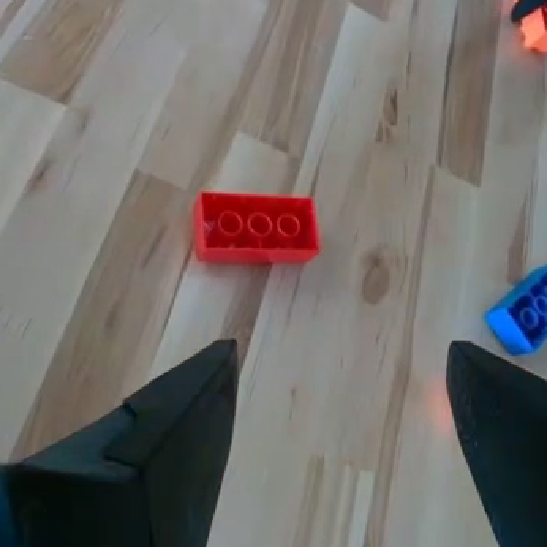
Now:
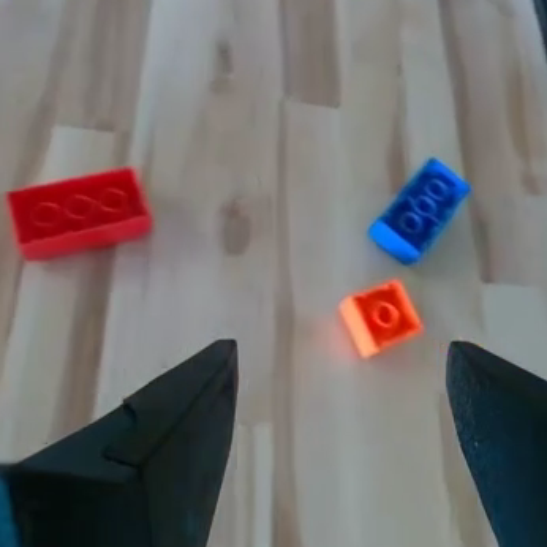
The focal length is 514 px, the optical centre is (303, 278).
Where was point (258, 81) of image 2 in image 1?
[417, 141]
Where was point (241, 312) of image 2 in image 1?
[365, 360]
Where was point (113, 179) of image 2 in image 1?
[293, 206]
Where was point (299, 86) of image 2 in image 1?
[450, 156]
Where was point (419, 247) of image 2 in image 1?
[533, 342]
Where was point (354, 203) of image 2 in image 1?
[477, 281]
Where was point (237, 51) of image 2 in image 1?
[405, 106]
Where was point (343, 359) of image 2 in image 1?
[444, 426]
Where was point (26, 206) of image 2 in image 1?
[214, 210]
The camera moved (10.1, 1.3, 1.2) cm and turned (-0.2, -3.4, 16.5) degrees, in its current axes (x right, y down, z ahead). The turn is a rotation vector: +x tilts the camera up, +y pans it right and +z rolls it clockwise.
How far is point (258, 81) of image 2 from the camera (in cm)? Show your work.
In image 1: (417, 141)
Lens distortion: small
Corrected for the turn = (417, 141) rotated by (0.2, 3.4, -16.5) degrees = (404, 106)
Parallax in x = 404 - 258 = 146 px
Pixels from centre = 404 - 303 = 101 px
Depth = (focal length · move right - pixels from centre · move ahead) / parallax = (514 · 10.1 - 101 · 1.2) / 146 = (5191.4 - 121.2) / 146 = 5070.2 / 146 = 34.7 cm
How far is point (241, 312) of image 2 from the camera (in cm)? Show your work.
In image 1: (365, 360)
Lens distortion: small
Corrected for the turn = (365, 360) rotated by (0.2, 3.4, -16.5) degrees = (417, 333)
Parallax in x = 417 - 241 = 176 px
Pixels from centre = 417 - 303 = 114 px
Depth = (focal length · move right - pixels from centre · move ahead) / parallax = (514 · 10.1 - 114 · 1.2) / 176 = (5191.4 - 136.8) / 176 = 5054.6 / 176 = 28.7 cm
